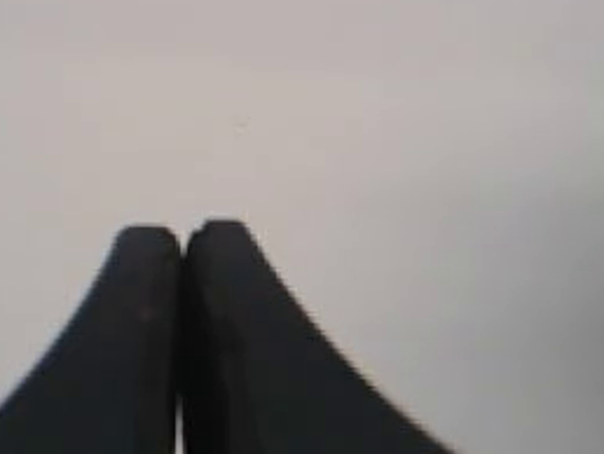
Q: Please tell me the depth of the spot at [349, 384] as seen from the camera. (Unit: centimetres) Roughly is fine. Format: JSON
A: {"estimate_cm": 9}
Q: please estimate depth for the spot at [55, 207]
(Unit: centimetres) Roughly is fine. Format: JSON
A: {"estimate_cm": 41}
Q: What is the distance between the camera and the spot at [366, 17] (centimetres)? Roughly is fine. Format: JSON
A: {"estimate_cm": 53}
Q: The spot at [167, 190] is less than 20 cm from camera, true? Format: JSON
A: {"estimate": false}
